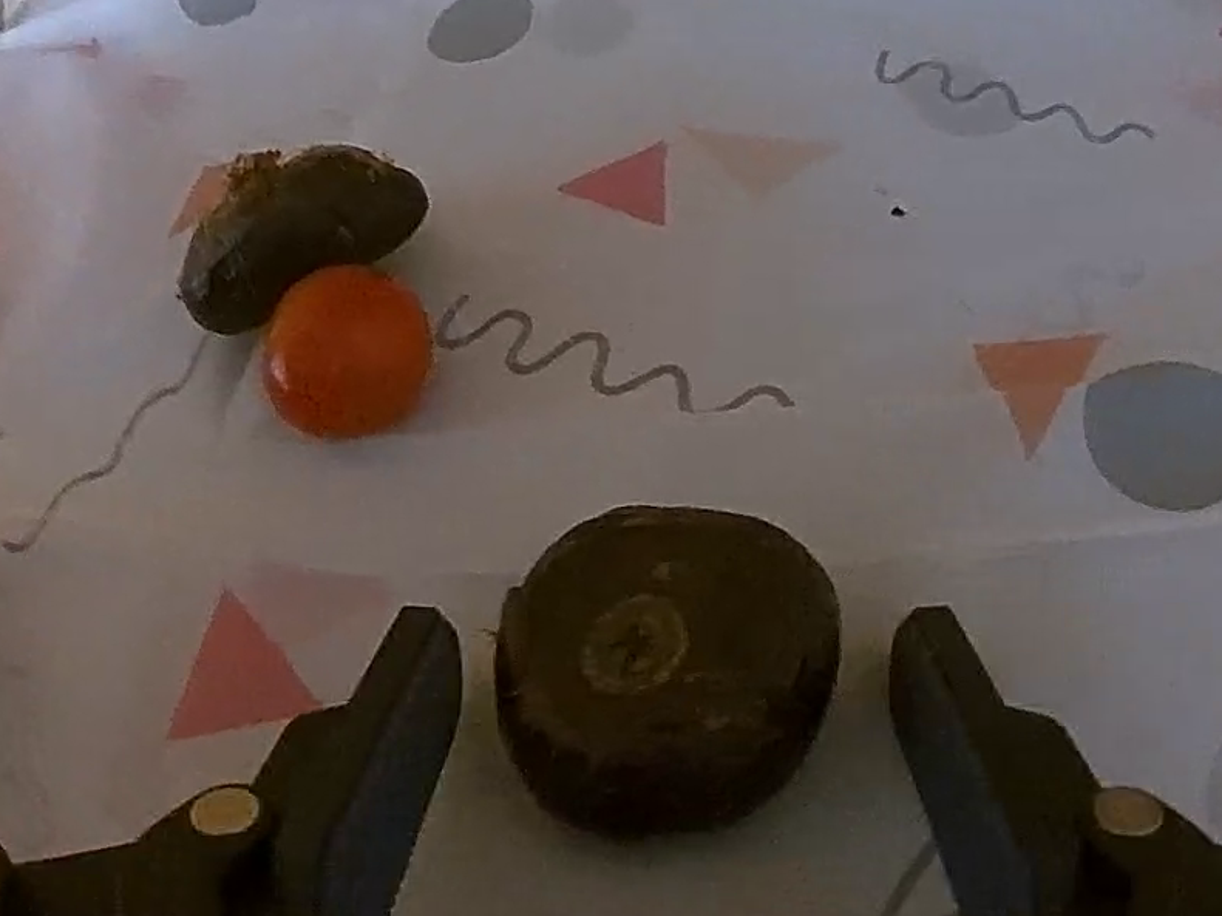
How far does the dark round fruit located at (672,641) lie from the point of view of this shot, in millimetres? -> Roughly 104 millimetres from the viewpoint.
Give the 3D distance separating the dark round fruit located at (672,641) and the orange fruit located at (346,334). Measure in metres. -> Roughly 0.078 metres in a straight line.
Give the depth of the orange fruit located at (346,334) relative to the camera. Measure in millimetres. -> 149 millimetres or so.
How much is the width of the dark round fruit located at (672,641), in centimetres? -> Roughly 4.0 centimetres.
